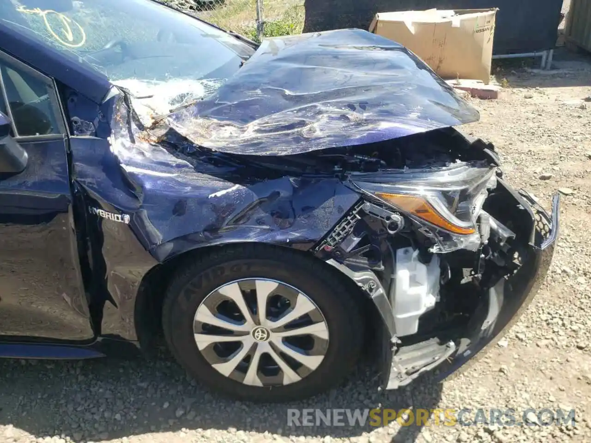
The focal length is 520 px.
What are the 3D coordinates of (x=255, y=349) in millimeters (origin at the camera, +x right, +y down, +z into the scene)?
(-162, 519, 2123)

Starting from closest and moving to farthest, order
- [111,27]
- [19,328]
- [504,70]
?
1. [19,328]
2. [111,27]
3. [504,70]

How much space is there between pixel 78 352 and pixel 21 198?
71 cm

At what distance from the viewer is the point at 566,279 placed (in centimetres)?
308

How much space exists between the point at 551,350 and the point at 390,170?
1.35 meters

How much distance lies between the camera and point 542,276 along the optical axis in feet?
6.87

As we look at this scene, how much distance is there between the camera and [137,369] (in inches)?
101

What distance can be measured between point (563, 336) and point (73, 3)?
9.97 ft

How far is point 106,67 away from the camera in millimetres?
2406

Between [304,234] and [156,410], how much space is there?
114 centimetres

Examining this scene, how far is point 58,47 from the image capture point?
2213mm

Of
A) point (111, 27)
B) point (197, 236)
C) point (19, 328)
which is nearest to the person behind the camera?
point (197, 236)

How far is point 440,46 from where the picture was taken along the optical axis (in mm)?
7020

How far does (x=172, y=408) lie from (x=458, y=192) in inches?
61.4

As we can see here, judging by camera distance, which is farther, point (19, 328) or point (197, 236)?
point (19, 328)

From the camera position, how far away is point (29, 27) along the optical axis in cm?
226

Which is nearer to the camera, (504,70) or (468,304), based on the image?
(468,304)

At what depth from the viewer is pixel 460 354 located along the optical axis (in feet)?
6.74

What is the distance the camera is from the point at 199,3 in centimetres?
1280

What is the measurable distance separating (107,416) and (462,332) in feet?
5.25

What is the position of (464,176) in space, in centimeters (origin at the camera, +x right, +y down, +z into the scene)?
(70, -19, 216)

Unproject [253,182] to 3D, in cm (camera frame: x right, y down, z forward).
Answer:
(-16, -15, 195)
